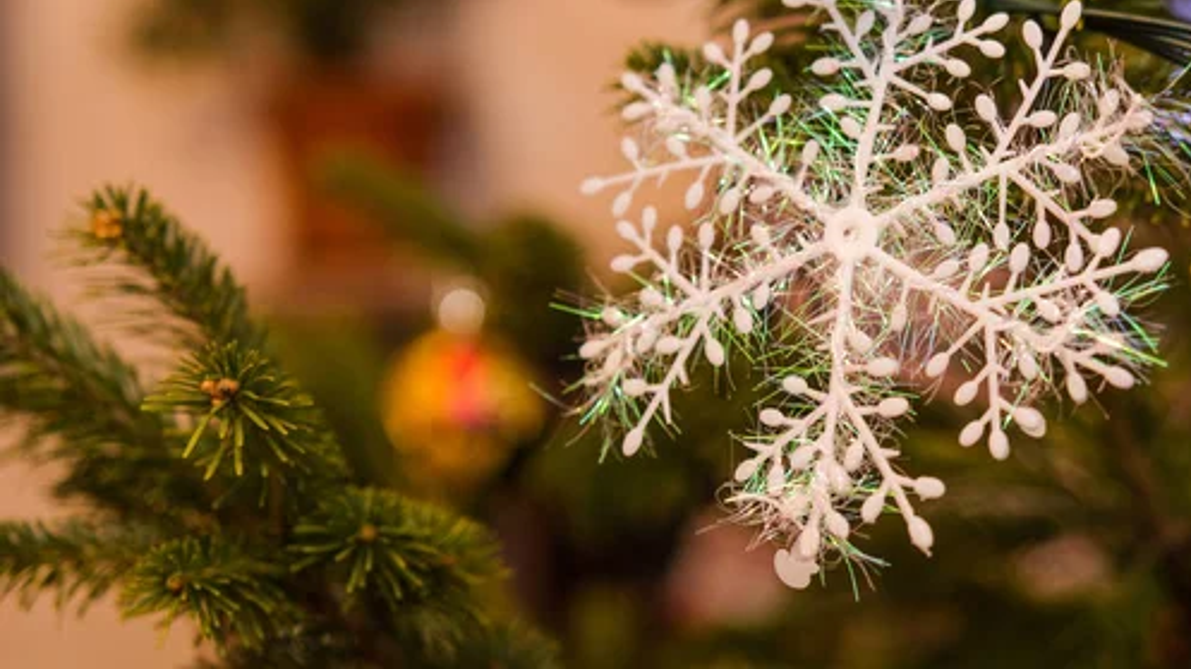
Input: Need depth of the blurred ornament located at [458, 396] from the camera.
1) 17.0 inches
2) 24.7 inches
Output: 2
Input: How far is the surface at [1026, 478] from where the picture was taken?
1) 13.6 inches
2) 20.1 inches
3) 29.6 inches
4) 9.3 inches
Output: 2
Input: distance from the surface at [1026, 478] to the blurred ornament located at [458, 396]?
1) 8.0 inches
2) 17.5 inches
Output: 1
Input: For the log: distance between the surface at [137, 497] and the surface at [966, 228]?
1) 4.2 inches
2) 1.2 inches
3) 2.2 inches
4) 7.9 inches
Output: 4
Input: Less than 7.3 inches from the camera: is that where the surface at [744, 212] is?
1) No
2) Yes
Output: 1
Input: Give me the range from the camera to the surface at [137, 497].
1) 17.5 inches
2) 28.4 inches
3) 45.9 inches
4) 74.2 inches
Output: 1
